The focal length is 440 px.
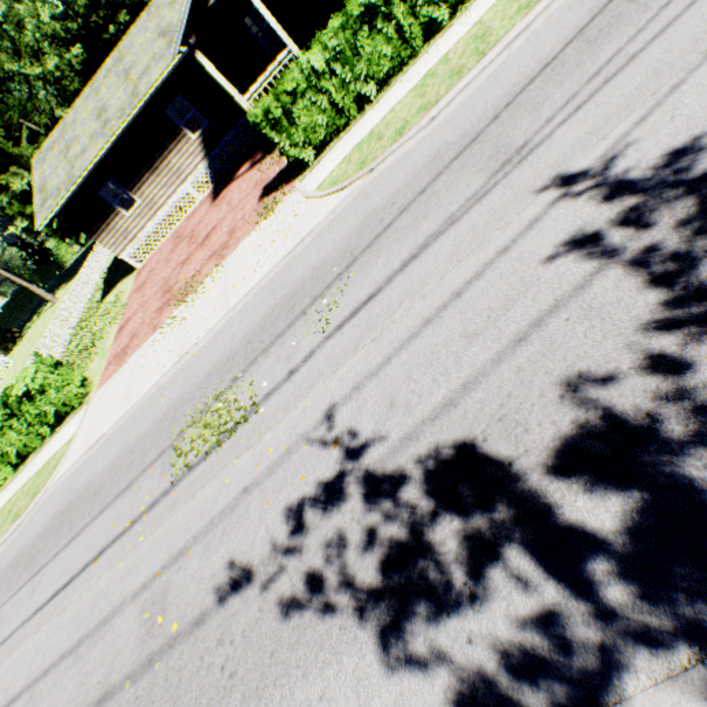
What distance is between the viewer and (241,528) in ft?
20.3

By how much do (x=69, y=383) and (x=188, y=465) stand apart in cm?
1106

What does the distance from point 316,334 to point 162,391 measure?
5.52m

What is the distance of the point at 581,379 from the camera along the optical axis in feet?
13.4

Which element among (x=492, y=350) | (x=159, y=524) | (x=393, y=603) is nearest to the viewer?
(x=393, y=603)

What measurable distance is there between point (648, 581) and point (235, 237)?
43.9 ft

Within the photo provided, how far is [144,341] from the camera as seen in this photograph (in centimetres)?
1455

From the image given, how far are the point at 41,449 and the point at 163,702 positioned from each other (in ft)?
44.0

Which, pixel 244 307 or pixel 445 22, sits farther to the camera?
pixel 445 22

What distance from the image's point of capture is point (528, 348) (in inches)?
182

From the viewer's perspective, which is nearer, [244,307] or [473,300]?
[473,300]

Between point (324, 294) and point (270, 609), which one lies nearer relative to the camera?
point (270, 609)

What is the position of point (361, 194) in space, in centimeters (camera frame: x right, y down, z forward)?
(17, -344, 927)

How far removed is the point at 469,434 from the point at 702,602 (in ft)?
6.86

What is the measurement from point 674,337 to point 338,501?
12.3ft

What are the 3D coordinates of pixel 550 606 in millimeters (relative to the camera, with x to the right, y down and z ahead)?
(1454, 1863, 3380)

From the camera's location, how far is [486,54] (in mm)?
8689

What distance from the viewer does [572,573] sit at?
11.1 ft

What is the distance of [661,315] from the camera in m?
3.93

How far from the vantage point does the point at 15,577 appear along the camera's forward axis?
35.5ft

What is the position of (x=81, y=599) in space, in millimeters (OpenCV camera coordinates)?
(-4986, 4476, 8119)

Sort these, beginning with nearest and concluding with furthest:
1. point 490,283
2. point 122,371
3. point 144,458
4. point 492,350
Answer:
point 492,350
point 490,283
point 144,458
point 122,371

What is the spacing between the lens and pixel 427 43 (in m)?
11.5
